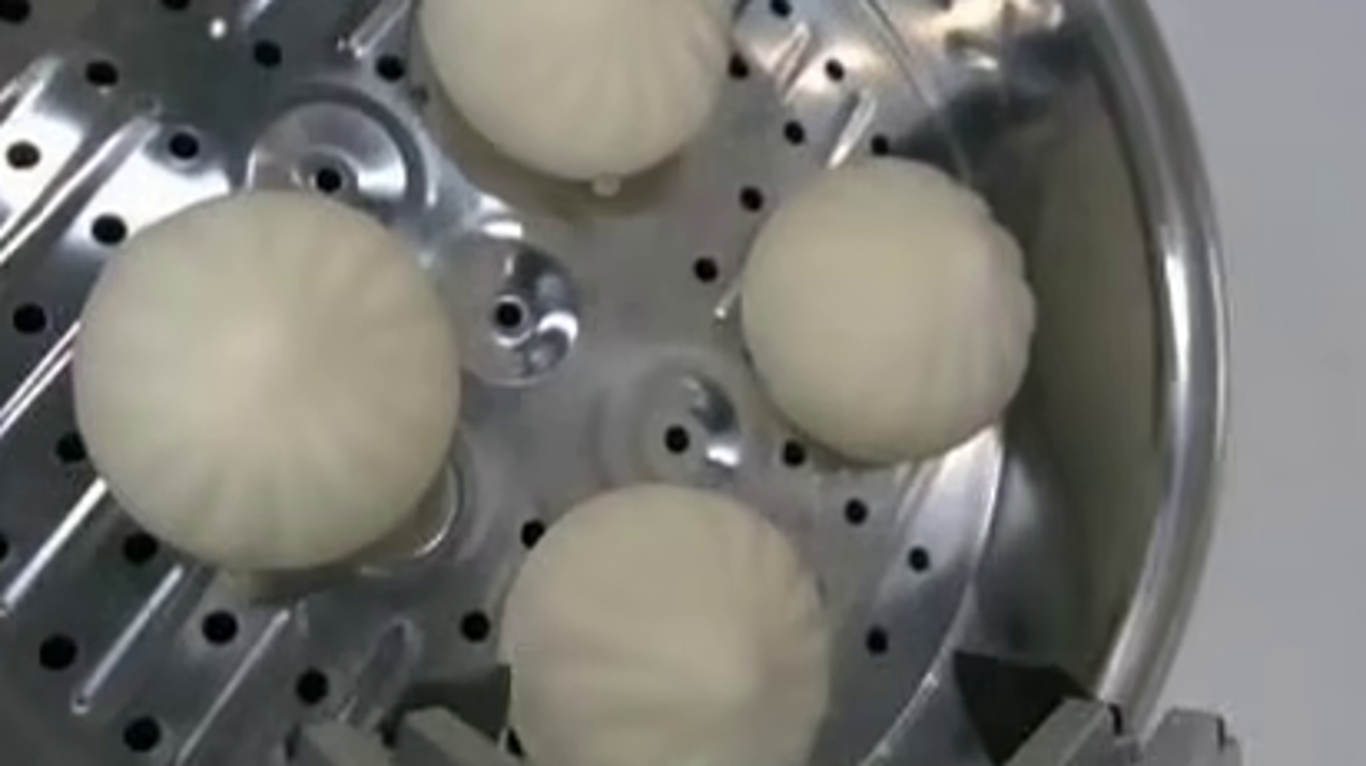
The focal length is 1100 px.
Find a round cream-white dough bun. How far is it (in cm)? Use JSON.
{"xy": [263, 343], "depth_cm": 18.7}
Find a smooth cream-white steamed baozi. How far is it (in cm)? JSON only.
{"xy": [883, 286], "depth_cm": 24.3}
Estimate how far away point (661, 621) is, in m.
0.236
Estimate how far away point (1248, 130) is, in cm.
36.8
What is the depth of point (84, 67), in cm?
23.9
